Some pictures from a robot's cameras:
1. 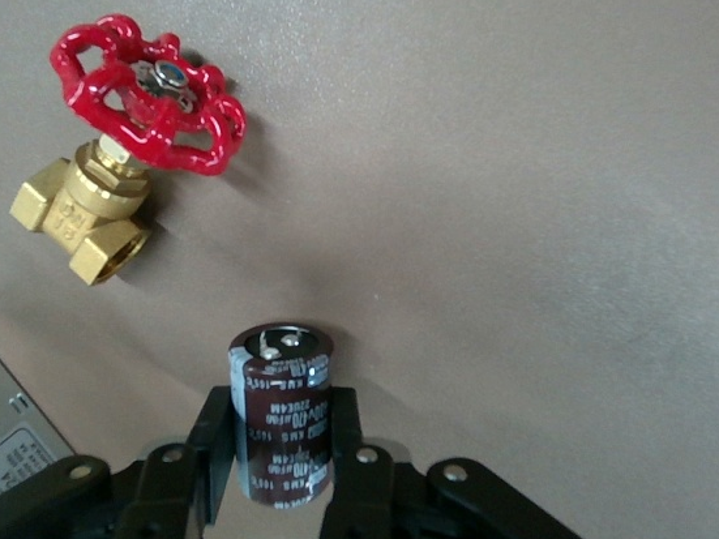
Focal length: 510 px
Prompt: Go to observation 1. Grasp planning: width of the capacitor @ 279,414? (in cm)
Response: 2.7 cm.

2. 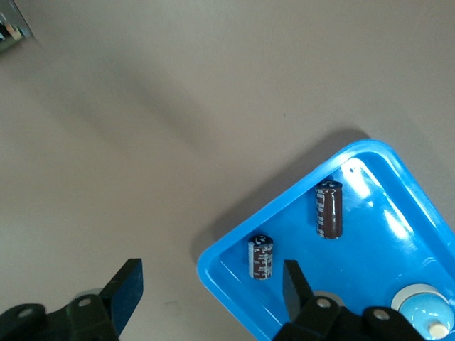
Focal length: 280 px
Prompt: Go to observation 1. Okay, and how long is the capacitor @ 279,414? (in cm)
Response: 5.4 cm.

